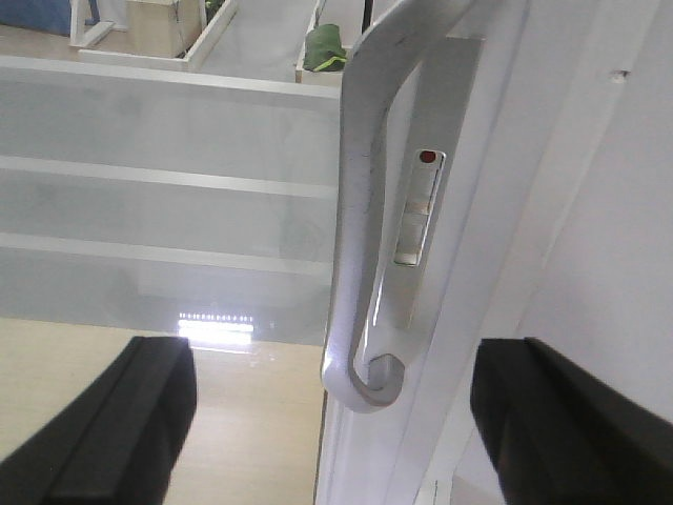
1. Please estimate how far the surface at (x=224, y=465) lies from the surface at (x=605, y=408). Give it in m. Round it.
Looks like 1.18 m.
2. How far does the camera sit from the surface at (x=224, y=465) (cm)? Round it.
I'd say 113 cm.
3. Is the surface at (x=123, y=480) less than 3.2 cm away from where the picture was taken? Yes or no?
no
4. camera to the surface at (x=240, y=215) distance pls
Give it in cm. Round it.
It's about 34 cm away.
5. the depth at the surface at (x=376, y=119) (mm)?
About 231 mm.
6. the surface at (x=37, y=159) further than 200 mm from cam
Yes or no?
yes
